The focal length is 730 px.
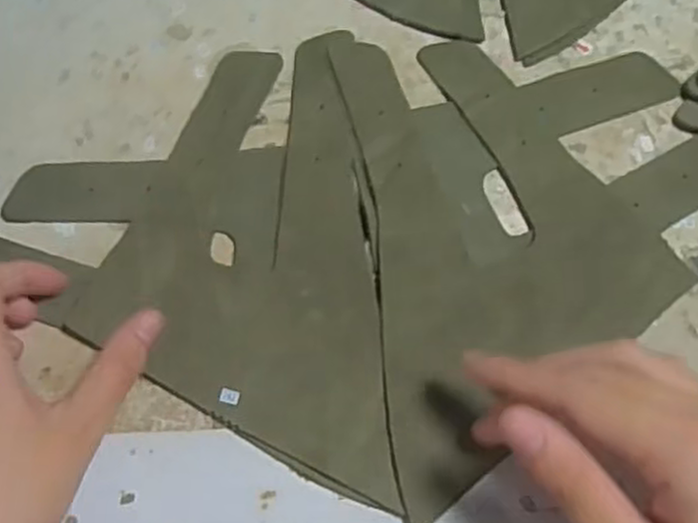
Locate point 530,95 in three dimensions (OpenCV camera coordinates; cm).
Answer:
(8.6, -8.0, 34.8)

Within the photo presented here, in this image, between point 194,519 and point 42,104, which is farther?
point 42,104

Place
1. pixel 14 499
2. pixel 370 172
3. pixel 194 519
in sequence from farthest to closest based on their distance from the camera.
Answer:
pixel 370 172, pixel 194 519, pixel 14 499

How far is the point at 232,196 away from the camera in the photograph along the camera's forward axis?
0.332 m

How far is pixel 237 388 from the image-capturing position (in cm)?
31.1

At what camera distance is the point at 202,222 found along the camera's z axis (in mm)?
330

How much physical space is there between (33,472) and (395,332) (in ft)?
0.486

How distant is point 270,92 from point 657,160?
0.604 feet

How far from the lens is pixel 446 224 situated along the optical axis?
32.9 cm

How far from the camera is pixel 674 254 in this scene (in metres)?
0.329

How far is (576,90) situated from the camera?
35.1 cm

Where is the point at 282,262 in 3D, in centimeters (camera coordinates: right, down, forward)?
(-3.0, 0.0, 32.3)

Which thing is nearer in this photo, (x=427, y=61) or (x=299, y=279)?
(x=299, y=279)

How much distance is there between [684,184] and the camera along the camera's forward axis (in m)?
0.340

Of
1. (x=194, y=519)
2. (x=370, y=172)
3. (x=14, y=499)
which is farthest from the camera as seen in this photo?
(x=370, y=172)

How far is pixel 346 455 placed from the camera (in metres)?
0.306

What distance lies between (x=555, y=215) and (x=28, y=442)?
23.2cm

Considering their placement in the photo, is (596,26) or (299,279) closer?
(299,279)

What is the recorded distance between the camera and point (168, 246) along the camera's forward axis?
327 millimetres

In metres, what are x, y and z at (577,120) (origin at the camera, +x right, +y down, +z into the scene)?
(0.107, -0.067, 0.347)

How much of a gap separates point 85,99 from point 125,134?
29 mm

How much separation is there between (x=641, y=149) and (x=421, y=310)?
5.17 inches

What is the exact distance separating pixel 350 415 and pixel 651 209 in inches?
6.35
